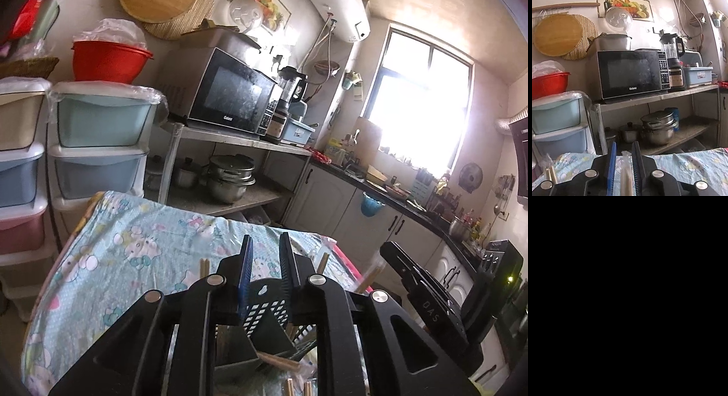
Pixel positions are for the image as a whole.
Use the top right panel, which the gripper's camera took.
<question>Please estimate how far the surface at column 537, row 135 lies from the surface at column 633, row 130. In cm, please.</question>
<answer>66 cm</answer>
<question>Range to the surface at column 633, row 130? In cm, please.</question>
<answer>103 cm</answer>
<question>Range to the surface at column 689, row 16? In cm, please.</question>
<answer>148 cm</answer>
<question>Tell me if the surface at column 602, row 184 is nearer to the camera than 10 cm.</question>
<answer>yes</answer>
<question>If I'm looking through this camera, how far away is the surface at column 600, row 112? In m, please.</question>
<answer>0.69 m</answer>
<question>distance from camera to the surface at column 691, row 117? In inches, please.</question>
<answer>57 in</answer>
